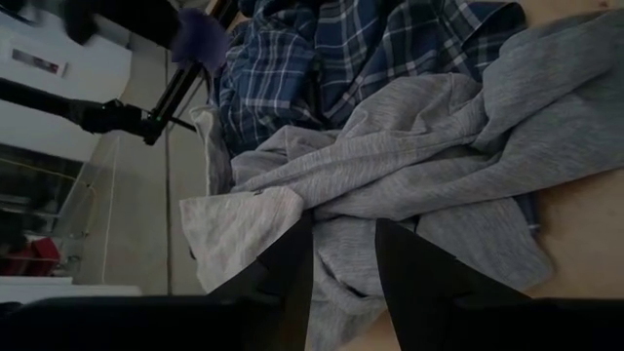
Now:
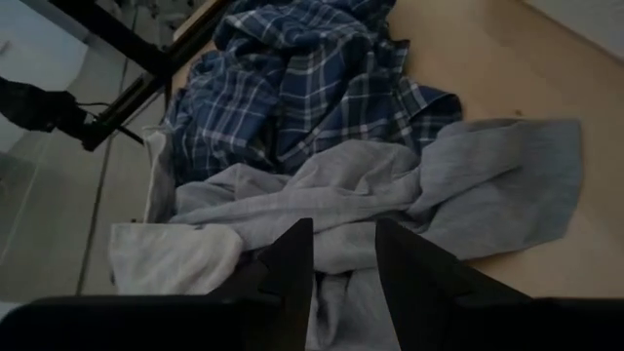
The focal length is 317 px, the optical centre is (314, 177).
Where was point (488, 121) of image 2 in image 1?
[565, 20]
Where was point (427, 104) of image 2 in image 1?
[481, 23]
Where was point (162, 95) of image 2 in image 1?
[204, 81]
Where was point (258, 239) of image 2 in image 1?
[317, 195]
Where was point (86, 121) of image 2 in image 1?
[142, 118]
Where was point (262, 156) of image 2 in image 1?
[308, 115]
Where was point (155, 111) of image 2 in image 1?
[200, 98]
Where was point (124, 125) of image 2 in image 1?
[176, 116]
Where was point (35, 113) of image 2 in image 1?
[100, 118]
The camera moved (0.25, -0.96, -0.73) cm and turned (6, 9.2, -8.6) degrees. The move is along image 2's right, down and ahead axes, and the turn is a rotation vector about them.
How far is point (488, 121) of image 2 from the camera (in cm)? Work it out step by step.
Same point in image 1: (565, 20)
Lens distortion: small
Corrected for the turn = (565, 20) rotated by (-6, -9.2, 8.6) degrees = (499, 103)
Parallax in y = 103 - 121 = -18 px
Pixels from centre = 103 - 177 = -74 px
Depth = (focal length · move down - pixels from centre · move ahead) / parallax = (317 · (-0.96) - (-74) · (-0.73)) / (-18) = (-304.32 - 54.02) / (-18) = -358.34 / (-18) = 19.9 cm
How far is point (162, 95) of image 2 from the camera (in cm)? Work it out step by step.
Same point in image 1: (204, 81)
Lens distortion: small
Corrected for the turn = (204, 81) rotated by (-6, -9.2, 8.6) degrees = (162, 91)
Parallax in y = 91 - 95 = -4 px, too small to triangulate
Estimated depth ≈ 64.0 cm
